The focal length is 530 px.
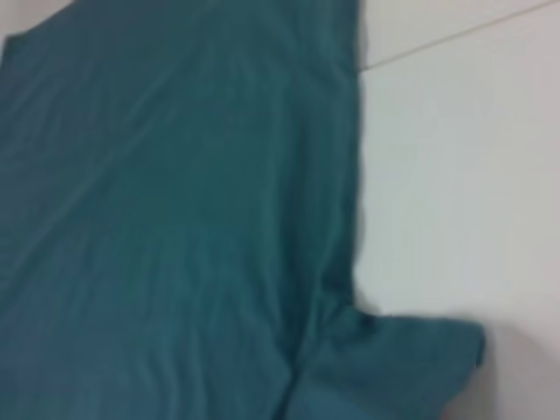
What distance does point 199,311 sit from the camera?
1.179 feet

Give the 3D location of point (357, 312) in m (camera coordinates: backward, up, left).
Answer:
(-0.301, -0.057, -0.041)

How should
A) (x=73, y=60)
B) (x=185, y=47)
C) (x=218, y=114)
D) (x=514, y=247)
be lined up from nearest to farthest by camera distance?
1. (x=514, y=247)
2. (x=218, y=114)
3. (x=185, y=47)
4. (x=73, y=60)

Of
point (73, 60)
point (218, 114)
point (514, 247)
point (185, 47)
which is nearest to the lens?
point (514, 247)

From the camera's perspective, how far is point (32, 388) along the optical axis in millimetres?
420

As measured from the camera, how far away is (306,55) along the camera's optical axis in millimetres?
407

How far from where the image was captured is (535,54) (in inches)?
12.09

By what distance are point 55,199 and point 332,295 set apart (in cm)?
32.7

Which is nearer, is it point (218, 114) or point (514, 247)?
point (514, 247)

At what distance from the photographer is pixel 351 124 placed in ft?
1.157

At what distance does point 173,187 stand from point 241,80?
0.341 feet

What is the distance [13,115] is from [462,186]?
55.2 cm

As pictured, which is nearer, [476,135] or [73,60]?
[476,135]

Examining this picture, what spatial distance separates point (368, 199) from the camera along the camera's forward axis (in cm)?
32.6

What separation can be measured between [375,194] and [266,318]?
0.101 m

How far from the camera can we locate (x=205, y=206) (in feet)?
1.308

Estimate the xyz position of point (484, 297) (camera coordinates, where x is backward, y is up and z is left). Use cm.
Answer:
(-26.7, -4.2, -10.0)

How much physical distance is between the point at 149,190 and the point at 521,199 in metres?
0.288

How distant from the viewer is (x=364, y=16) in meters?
0.394

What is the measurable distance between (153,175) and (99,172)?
0.076 metres

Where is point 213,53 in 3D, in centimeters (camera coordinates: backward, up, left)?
(-47.3, 14.1, 6.3)

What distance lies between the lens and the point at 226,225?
14.90 inches

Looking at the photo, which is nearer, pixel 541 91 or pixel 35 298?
pixel 541 91
